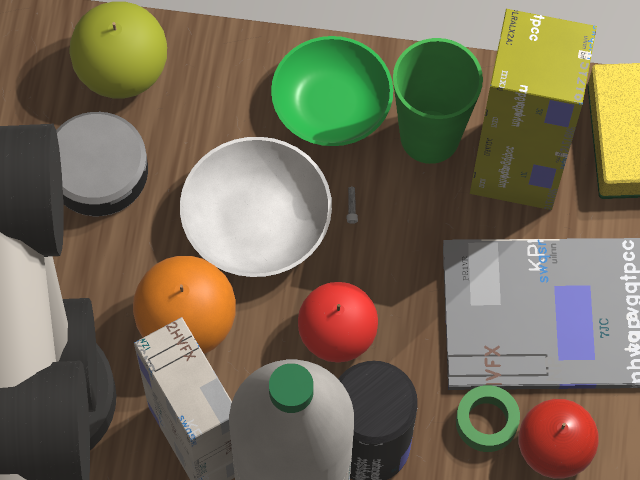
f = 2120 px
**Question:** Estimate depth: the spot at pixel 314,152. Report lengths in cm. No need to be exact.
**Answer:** 182 centimetres.

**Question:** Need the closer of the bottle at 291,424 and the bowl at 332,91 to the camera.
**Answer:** The bottle.

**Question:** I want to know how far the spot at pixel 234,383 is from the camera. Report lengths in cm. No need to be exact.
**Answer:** 174 centimetres.

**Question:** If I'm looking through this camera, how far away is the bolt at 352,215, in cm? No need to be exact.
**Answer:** 178 centimetres.

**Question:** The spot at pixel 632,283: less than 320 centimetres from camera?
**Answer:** Yep.

